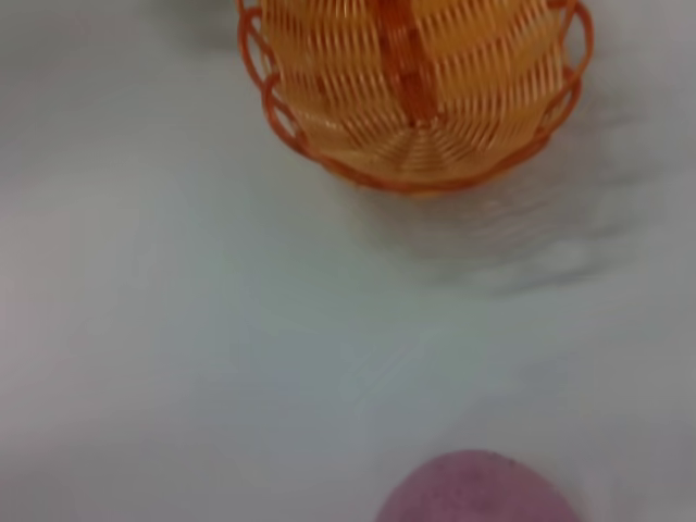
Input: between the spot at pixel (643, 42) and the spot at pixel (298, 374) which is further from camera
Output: The spot at pixel (643, 42)
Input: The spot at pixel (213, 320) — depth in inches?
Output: Roughly 10.0 in
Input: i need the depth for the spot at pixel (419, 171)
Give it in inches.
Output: Roughly 9.7 in
